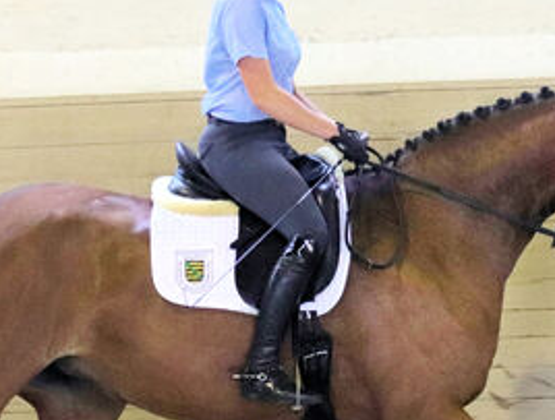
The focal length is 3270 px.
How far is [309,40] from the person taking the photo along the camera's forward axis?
467 inches

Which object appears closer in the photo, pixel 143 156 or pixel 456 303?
pixel 456 303

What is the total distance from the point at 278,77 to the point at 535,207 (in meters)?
0.91

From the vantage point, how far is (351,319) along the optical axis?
10.0 metres

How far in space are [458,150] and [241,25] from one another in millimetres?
903

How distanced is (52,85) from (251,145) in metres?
2.15

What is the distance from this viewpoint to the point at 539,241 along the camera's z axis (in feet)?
38.5

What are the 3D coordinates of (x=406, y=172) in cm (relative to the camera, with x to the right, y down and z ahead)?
(41, -12, 1035)

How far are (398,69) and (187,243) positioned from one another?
1945mm

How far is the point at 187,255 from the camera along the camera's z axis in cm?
1013

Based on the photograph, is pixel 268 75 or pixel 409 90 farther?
pixel 409 90

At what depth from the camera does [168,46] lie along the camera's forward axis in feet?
39.1

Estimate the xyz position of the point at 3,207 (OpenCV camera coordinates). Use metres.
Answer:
(-0.88, -0.01, 10.52)

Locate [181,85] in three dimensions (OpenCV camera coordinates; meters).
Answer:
(-0.35, -0.45, 11.94)

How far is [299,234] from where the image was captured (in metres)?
9.81

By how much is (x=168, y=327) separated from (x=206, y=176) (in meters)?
0.49

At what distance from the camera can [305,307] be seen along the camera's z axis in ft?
32.6

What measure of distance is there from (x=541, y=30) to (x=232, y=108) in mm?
2042

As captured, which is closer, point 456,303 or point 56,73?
point 456,303

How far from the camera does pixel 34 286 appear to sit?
10.3 meters

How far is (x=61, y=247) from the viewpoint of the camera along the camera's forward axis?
34.1ft
